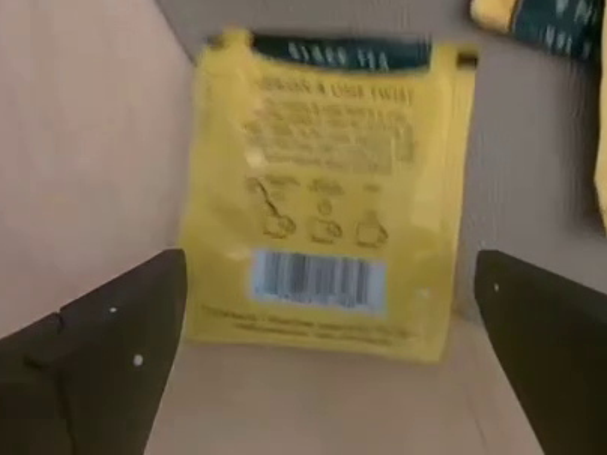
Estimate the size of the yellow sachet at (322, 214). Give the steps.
Real span ≈ 7.4 cm
Opposite edges: (310, 347), (338, 38)
Apparent span = √((338 - 310)² + (347 - 38)²) = 310 px
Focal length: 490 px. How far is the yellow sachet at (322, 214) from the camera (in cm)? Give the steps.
Distance from the camera = focal length × real span / apparent span = 490 × 7.4 / 310 = 11.7 cm
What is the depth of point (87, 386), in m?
0.06
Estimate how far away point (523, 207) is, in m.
0.12
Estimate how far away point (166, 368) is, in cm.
9.2
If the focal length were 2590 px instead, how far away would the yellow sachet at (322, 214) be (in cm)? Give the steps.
Distance from the camera = focal length × real span / apparent span = 2590 × 7.4 / 310 = 61.8 cm
